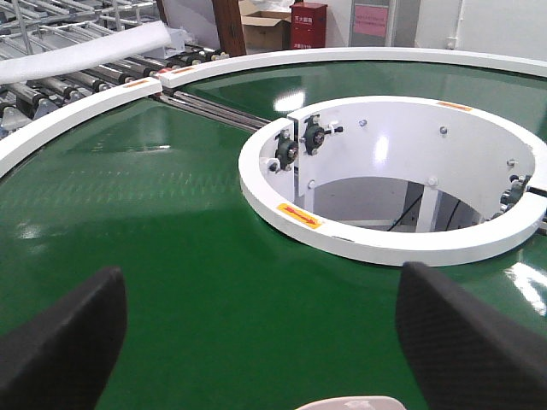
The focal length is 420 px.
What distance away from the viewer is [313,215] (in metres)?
0.67

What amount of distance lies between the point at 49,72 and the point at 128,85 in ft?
1.72

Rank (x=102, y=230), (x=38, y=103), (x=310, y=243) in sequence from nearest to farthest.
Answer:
(x=310, y=243) < (x=102, y=230) < (x=38, y=103)

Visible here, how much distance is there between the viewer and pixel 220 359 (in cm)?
49.8

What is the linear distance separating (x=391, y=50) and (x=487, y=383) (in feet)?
5.32

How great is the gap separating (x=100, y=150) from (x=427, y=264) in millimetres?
746

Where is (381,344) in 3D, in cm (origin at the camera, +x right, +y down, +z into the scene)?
(14.1, 18.9, 50.7)

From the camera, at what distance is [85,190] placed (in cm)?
83.1

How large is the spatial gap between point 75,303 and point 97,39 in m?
1.84

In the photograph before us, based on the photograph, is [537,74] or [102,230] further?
[537,74]

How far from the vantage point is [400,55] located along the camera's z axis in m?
1.53

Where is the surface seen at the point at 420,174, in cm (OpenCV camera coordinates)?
(42.2, -3.2, 113.4)

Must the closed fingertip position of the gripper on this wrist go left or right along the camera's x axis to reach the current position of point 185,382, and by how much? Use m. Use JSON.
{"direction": "left", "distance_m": 0.087}

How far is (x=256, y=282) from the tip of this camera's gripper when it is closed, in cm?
49.3

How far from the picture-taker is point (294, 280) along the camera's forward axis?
60.0 cm

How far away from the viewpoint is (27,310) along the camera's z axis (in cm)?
57.4

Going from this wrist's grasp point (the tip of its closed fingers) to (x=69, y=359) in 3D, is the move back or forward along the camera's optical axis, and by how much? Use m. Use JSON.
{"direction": "back", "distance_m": 0.036}

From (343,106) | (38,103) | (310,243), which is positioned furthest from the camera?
(38,103)

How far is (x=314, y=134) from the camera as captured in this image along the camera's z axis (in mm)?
1047

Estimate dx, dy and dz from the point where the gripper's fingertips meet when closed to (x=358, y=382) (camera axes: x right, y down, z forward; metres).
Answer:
(0.104, 0.186, 0.347)

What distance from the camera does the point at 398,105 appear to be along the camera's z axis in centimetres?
108.5

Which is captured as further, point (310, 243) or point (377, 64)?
point (377, 64)

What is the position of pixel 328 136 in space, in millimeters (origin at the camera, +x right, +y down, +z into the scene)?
(169, -130, 1090)

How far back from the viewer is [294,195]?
110.3 centimetres

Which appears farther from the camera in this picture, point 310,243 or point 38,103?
point 38,103

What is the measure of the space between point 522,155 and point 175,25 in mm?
1733

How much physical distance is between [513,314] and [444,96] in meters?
0.82
